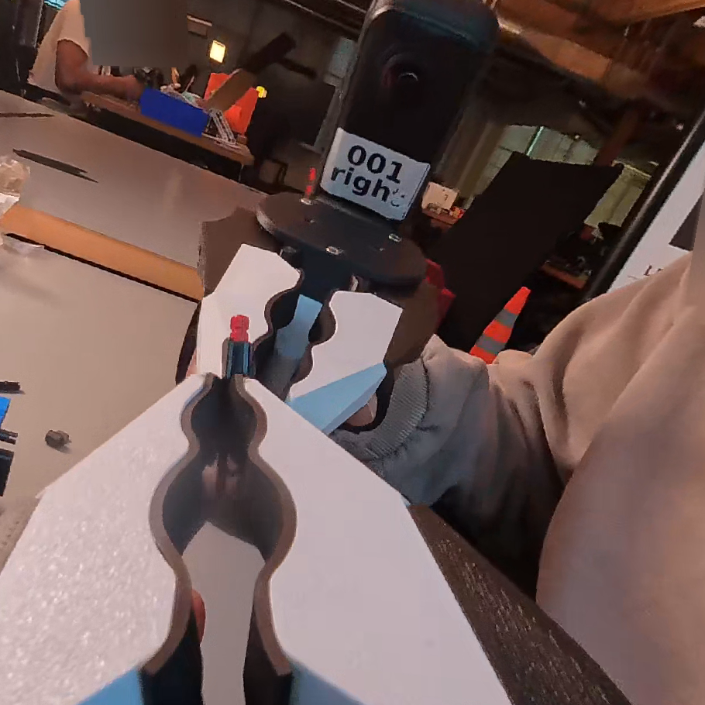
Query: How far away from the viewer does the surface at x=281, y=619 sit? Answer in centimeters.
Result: ~7.2 centimeters
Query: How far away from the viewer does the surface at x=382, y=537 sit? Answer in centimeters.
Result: ~8.9 centimeters
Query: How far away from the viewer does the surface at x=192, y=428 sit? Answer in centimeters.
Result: ~11.0 centimeters
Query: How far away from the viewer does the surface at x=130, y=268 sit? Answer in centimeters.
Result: ~64.2 centimeters
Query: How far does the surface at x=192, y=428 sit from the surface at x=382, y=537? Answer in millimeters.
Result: ~42 millimeters
